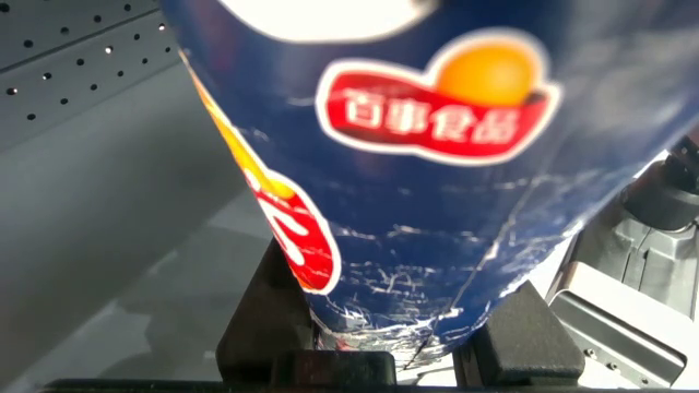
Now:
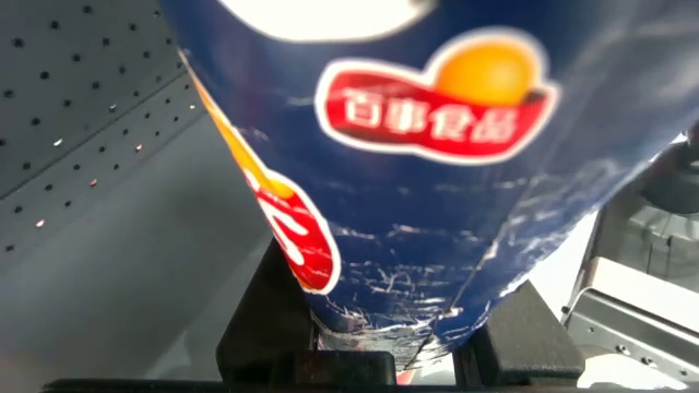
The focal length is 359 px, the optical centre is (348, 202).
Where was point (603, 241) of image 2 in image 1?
[583, 247]
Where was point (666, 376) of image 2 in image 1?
[630, 382]
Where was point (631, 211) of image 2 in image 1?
[615, 222]
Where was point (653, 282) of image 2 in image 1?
[627, 290]
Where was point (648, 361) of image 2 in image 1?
[613, 367]
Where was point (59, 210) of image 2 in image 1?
out of view
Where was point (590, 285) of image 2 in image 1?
[566, 287]
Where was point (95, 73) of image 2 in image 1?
out of view
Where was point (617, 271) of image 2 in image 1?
[594, 276]
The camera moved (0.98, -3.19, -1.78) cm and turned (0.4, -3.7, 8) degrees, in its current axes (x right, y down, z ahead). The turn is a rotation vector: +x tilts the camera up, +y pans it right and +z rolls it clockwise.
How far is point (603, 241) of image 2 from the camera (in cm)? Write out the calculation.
Match in image 1: (583, 247)
Lens distortion: small
Corrected for the turn = (583, 247) rotated by (-0.4, 3.7, -8) degrees = (622, 215)
Shift in y = 215 - 241 = -26 px
Pixels from centre = 215 - 202 = 13 px
Depth = (focal length * move down - pixels from centre * move ahead) / shift = (359 * (-3.19) - 13 * (-1.78)) / (-26) = (-1145.21 - (-23.14)) / (-26) = -1122.07 / (-26) = 43.2 cm
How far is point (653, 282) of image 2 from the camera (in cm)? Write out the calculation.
Match in image 1: (627, 290)
Lens distortion: small
Corrected for the turn = (627, 290) rotated by (-0.4, 3.7, -8) degrees = (677, 254)
Shift in y = 254 - 282 = -28 px
Pixels from centre = 254 - 202 = 52 px
Depth = (focal length * move down - pixels from centre * move ahead) / shift = (359 * (-3.19) - 52 * (-1.78)) / (-28) = (-1145.21 - (-92.56)) / (-28) = -1052.65 / (-28) = 37.6 cm
